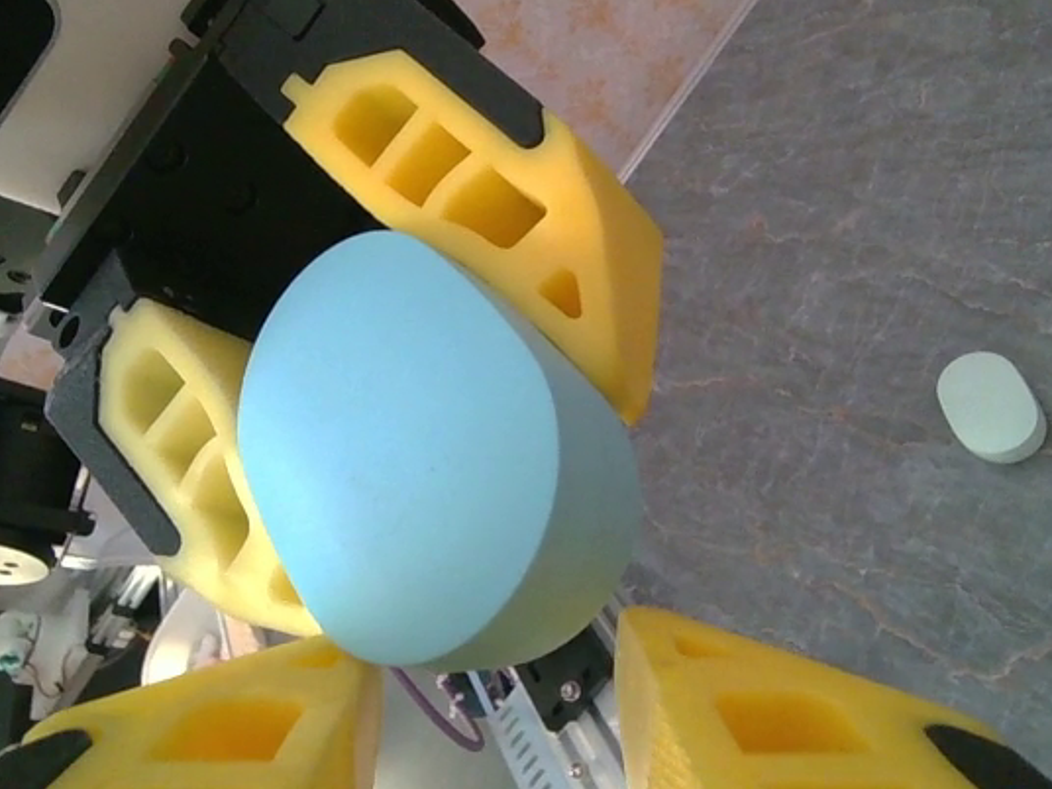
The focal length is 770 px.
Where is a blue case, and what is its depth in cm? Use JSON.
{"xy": [417, 448], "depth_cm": 7.8}
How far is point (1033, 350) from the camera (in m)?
0.414
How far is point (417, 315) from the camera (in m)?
0.085
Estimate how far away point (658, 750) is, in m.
0.071
